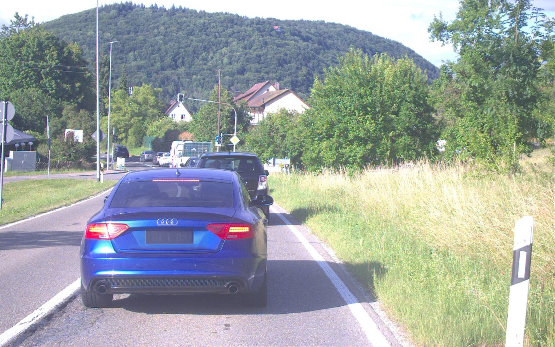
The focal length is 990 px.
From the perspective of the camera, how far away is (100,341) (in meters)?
8.05

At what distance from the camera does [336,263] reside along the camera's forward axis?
14033 mm

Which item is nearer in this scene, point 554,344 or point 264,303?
point 554,344

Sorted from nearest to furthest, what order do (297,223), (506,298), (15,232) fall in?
(506,298), (15,232), (297,223)

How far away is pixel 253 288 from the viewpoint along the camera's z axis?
8950 millimetres

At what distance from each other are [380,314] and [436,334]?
5.62 ft

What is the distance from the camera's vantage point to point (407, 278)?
11383 millimetres

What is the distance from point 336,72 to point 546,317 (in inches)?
1672

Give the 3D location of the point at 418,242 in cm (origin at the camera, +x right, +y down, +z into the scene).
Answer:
(230, 116, 1591)

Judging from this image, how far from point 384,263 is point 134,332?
16.6ft

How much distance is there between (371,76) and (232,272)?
129 ft

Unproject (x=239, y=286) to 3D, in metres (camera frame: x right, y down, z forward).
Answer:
(-0.33, 1.04, 8.87)

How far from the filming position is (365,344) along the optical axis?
8060 millimetres

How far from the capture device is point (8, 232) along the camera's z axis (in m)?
18.9

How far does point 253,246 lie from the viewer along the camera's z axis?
900 cm

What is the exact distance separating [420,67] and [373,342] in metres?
54.1

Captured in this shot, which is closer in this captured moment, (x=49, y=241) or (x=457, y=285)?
(x=457, y=285)

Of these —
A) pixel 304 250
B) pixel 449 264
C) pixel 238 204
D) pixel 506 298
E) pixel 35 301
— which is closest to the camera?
pixel 506 298

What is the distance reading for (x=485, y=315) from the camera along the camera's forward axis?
8.06 metres

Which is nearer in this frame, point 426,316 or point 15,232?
point 426,316

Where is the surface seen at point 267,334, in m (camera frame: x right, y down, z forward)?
(-0.07, 1.39, 8.46)

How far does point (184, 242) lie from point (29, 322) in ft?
5.10

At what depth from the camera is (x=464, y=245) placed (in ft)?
43.2
